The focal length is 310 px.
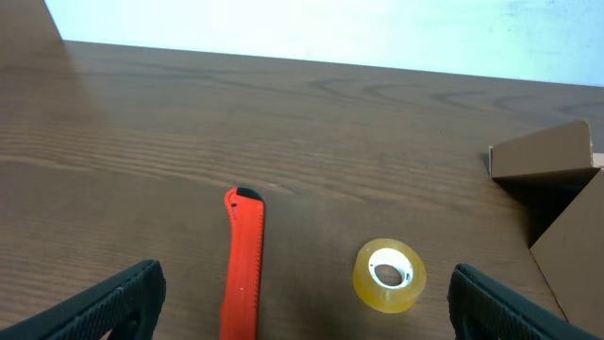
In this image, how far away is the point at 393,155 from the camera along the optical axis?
37.2 centimetres

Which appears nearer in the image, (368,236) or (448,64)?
(368,236)

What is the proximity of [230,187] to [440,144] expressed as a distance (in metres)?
0.266

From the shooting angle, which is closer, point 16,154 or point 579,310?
point 579,310

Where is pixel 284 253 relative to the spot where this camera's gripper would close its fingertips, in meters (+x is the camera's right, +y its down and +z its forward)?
(-0.016, 0.038, 0.169)

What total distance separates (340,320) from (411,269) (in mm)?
68

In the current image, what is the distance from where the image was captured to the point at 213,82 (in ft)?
1.619

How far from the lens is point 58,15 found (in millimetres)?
569

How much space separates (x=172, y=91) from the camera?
1.531 ft

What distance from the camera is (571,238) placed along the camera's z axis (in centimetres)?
23.1

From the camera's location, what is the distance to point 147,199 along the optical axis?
0.992 feet

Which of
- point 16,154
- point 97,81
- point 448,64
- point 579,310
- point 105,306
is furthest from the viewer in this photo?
point 448,64

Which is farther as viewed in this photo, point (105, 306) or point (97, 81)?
point (97, 81)

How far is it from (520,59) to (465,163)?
0.297 metres

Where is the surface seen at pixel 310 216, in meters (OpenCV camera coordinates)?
(0.006, 0.044, 0.295)

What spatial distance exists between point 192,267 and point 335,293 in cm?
11.8

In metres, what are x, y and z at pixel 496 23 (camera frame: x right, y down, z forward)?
(0.309, -0.237, 0.487)

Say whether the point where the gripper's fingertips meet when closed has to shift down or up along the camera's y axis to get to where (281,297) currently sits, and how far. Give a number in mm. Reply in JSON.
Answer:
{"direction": "down", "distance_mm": 64}

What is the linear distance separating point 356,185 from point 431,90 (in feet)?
0.908

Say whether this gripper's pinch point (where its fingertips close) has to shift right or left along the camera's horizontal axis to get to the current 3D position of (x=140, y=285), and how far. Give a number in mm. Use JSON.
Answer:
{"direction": "left", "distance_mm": 45}

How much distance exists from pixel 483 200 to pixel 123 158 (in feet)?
1.311

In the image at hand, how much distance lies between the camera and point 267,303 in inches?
9.10

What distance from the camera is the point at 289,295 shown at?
23.6cm

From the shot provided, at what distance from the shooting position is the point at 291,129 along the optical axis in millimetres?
404

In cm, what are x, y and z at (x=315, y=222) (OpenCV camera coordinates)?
(1.1, 4.9, 29.1)

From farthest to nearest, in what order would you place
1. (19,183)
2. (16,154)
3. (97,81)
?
(97,81) → (16,154) → (19,183)

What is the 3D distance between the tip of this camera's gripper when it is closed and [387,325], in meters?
0.162
